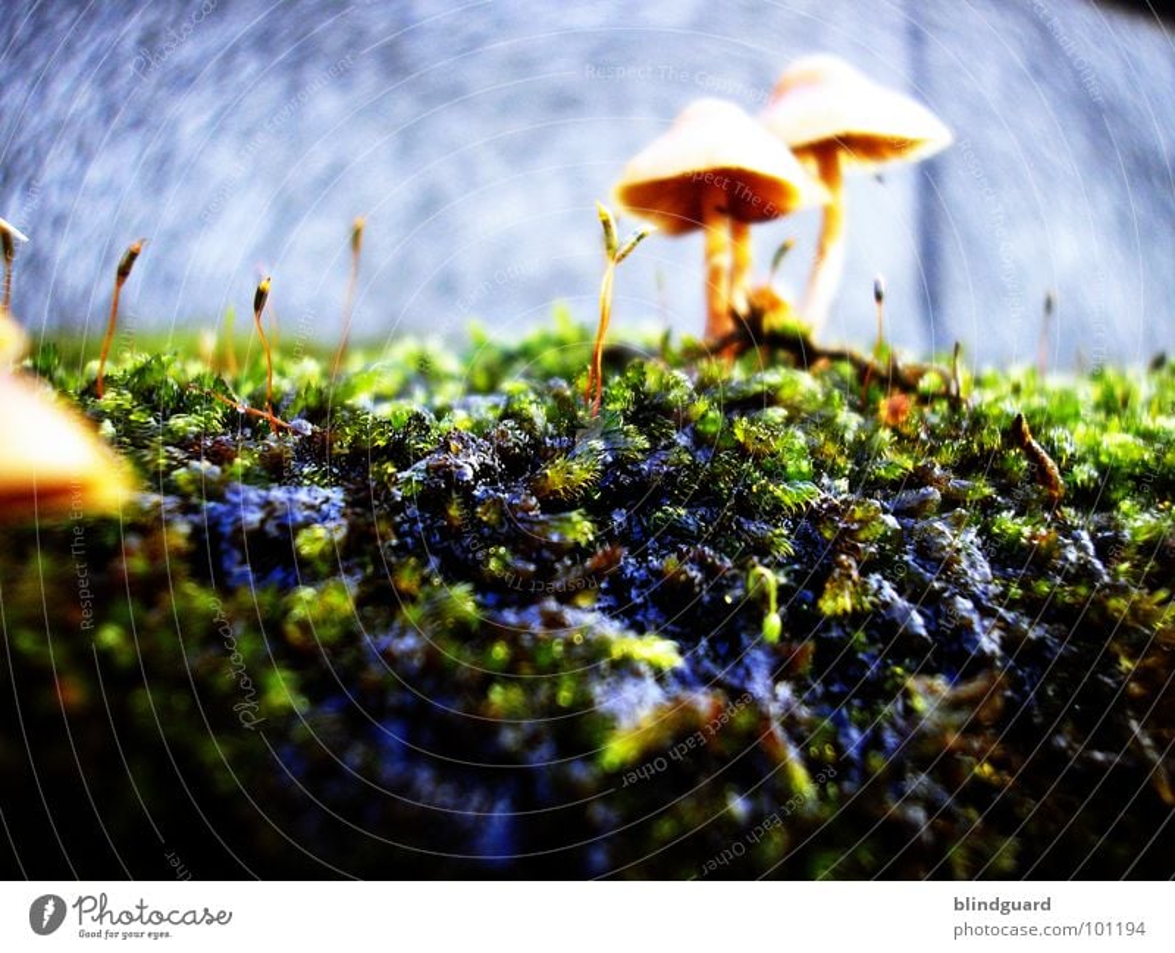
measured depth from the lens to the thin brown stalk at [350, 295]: 72mm
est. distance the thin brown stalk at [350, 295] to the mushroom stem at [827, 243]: 52mm
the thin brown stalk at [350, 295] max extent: 12mm
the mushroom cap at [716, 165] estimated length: 17mm
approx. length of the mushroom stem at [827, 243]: 19mm
